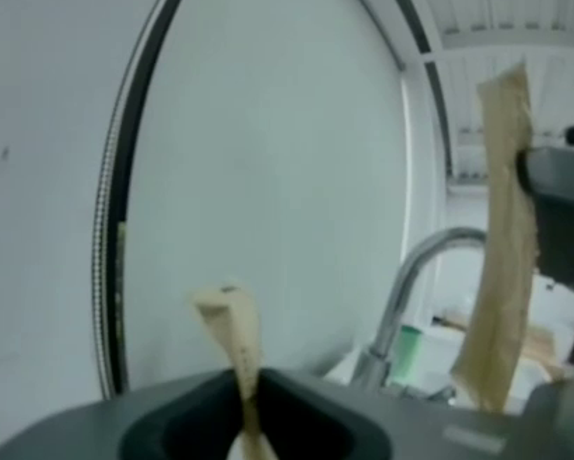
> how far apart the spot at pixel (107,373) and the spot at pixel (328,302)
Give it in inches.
Close to 19.7 in.
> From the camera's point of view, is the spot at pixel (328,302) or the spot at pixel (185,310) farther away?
I'd go with the spot at pixel (328,302).
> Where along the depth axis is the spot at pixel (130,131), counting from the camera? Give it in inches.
Maybe 7.4 in.
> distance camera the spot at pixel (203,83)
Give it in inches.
Looks like 10.3 in.
